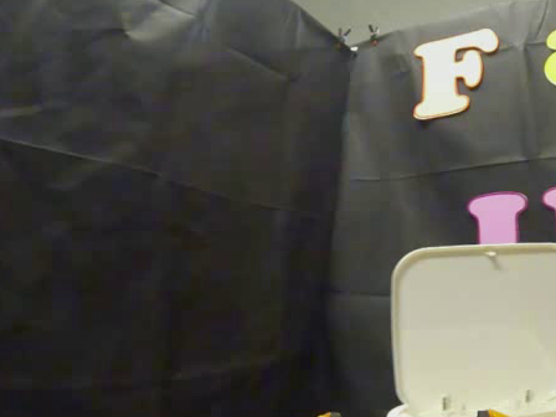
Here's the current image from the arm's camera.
### Please report the distance between the lens and point (160,174).
Approx. 65.7 centimeters.

### Camera distance of point (274,298)?
Approx. 86.1 centimeters.

### In this picture, how far from the camera is point (260,129)?
Approx. 86.3 centimeters.

### Of point (77,267) and point (199,114), which sits deeper in the scene?
Point (199,114).

